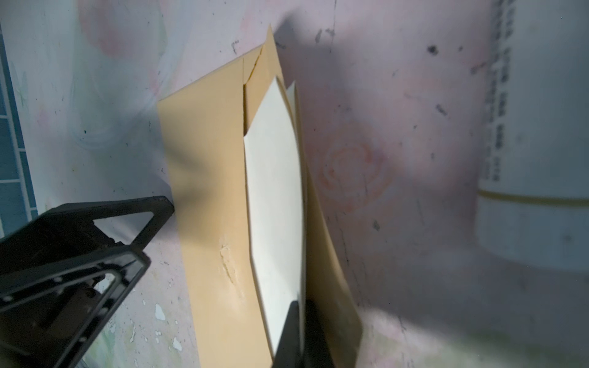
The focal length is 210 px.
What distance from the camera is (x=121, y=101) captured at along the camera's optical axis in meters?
0.195

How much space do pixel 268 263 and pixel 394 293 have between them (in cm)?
6.8

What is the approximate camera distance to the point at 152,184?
18.6 cm

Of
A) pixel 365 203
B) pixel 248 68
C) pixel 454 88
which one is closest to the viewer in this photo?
pixel 454 88

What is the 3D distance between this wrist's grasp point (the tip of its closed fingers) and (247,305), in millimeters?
63

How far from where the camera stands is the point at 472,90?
71 mm

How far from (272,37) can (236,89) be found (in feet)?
0.110

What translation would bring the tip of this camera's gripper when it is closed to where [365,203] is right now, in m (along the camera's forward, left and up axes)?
(0.000, -0.031, 0.046)

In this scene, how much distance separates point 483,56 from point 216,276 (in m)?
0.183

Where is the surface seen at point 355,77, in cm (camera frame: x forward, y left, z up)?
(9.0, -2.4, 4.7)

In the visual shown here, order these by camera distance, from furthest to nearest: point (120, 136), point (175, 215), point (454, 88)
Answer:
point (120, 136), point (175, 215), point (454, 88)

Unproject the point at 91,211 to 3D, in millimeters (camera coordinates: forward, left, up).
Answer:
(151, 152, -13)

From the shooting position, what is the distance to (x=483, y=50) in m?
0.069

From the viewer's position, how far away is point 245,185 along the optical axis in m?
0.128

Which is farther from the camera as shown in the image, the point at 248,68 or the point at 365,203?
the point at 248,68

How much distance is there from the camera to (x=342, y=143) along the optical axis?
3.79 inches

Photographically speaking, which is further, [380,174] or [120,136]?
[120,136]

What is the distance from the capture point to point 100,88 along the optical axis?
0.695 ft

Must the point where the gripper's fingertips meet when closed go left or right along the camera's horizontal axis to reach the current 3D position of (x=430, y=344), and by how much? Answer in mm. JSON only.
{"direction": "right", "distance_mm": 58}

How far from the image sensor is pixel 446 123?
76mm

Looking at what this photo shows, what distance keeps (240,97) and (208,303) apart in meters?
0.149

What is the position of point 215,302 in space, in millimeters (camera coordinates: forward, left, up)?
(162, 66, -80)

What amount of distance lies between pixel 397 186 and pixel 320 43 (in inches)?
2.75

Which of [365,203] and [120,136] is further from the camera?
[120,136]

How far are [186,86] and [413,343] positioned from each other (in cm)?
19.3

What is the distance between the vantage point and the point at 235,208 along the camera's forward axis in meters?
0.135

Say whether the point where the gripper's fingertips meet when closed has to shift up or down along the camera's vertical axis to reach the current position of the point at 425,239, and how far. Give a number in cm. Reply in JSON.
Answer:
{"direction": "up", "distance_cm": 3.3}
